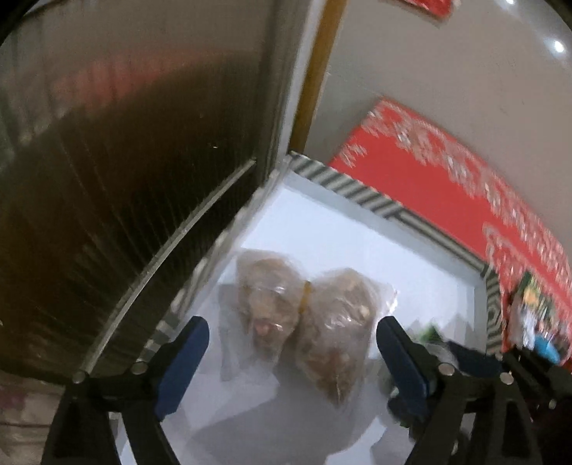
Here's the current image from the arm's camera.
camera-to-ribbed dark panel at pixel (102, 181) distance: 19 centimetres
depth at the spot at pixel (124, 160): 21 centimetres
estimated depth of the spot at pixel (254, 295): 11 centimetres
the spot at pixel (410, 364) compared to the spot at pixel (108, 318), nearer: the spot at pixel (410, 364)
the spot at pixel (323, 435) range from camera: 10 centimetres
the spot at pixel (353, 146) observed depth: 28 centimetres
